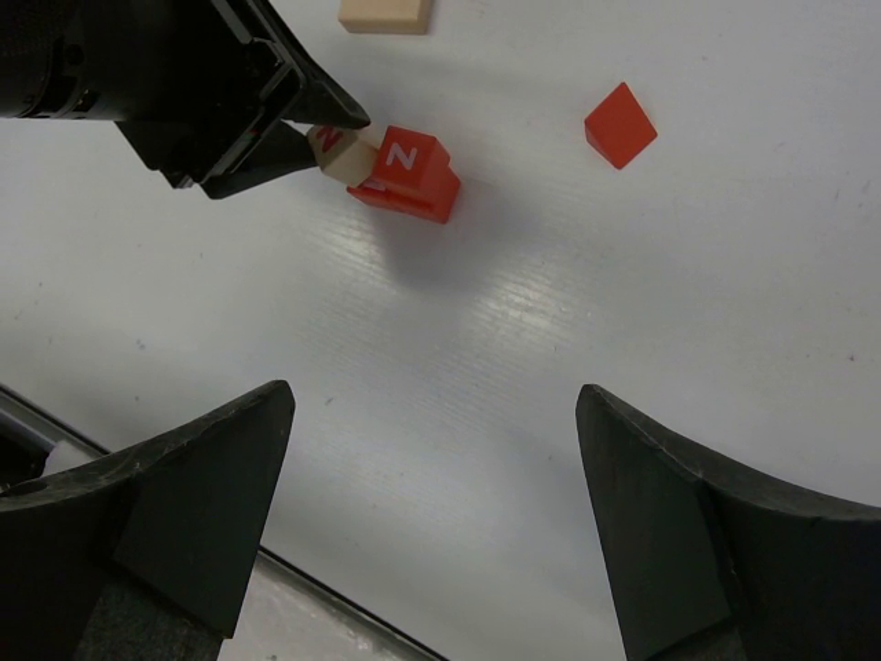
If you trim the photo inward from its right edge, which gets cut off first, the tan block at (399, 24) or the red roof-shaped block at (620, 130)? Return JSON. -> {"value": "the red roof-shaped block"}
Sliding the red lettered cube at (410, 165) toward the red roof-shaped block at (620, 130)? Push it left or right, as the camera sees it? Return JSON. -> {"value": "right"}
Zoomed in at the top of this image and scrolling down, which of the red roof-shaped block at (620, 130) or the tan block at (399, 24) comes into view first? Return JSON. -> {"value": "the tan block"}
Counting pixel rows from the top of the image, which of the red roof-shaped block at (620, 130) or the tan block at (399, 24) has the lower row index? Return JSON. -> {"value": "the tan block"}
